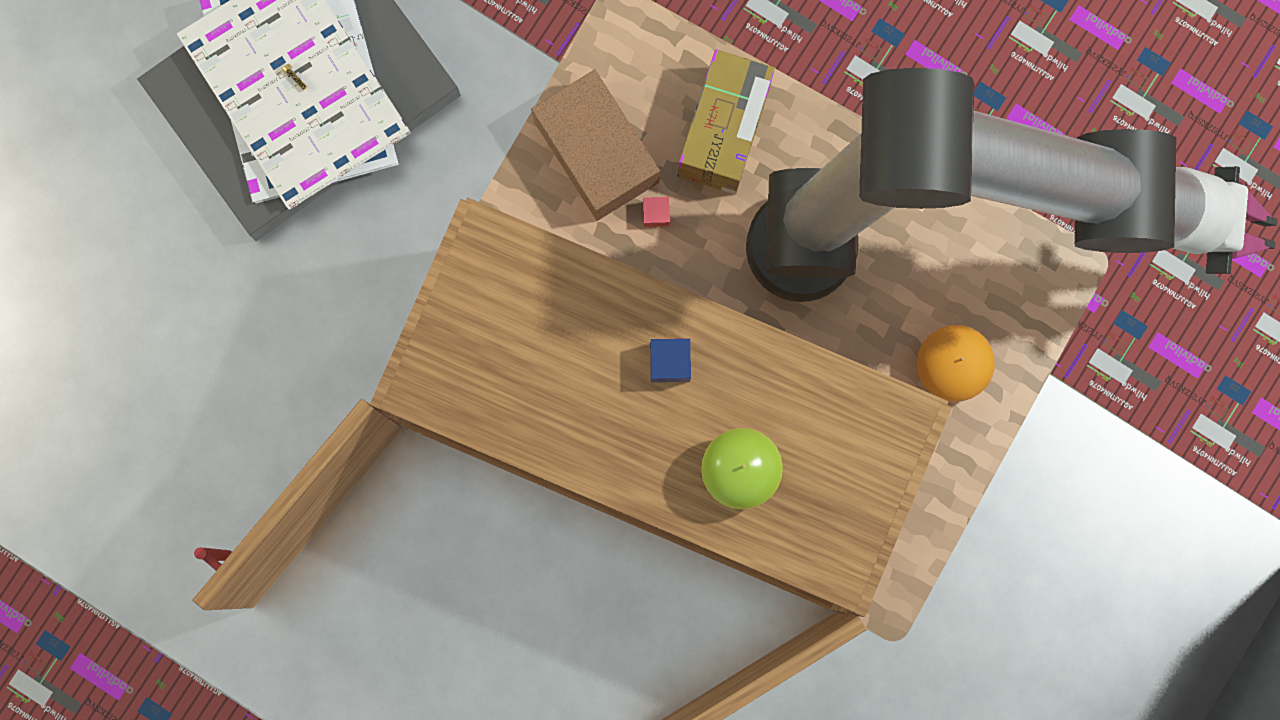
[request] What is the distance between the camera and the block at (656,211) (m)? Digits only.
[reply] 2.19
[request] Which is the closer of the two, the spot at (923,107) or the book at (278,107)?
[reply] spot at (923,107)
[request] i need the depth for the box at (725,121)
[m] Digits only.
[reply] 2.14
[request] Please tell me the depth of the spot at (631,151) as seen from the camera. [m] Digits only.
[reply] 2.15
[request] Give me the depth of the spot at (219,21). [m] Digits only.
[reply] 2.17
